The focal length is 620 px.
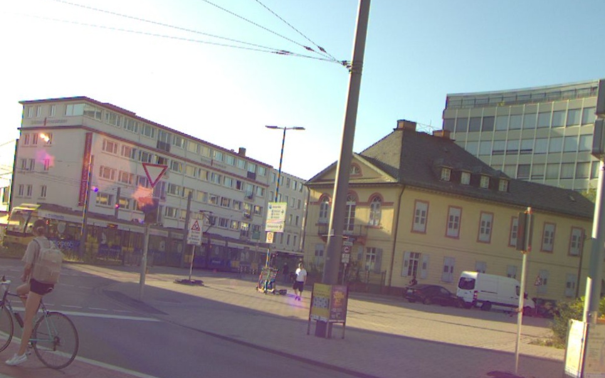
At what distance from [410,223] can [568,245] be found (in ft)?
58.0

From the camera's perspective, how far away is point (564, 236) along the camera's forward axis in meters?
61.8

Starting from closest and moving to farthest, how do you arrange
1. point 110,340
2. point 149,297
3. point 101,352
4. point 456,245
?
1. point 101,352
2. point 110,340
3. point 149,297
4. point 456,245

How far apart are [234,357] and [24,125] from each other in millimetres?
65414

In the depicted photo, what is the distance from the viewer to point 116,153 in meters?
68.0

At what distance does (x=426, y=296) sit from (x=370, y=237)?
11211 millimetres

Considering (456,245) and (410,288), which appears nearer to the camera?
(410,288)

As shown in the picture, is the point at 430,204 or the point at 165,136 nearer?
the point at 430,204

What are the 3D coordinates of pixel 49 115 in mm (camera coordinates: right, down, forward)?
(-27861, -7984, 65937)

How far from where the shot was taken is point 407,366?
39.2 feet

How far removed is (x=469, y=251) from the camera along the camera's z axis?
185 ft

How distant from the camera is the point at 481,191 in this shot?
58.0 metres

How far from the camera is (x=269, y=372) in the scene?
951 centimetres

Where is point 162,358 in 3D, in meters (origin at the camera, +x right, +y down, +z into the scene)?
(-2.12, 2.49, 9.11)

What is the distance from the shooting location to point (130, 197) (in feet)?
230

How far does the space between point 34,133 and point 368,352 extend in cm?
6234

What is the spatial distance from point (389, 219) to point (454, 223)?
641cm

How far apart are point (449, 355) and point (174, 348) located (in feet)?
23.3

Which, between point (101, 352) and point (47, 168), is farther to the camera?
point (47, 168)

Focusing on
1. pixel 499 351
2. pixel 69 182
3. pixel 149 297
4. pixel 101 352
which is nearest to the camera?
pixel 101 352

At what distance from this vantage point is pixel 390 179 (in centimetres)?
5307

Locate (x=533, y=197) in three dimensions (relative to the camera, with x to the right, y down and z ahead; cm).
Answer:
(2064, 99, 6170)

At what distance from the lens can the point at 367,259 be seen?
179ft
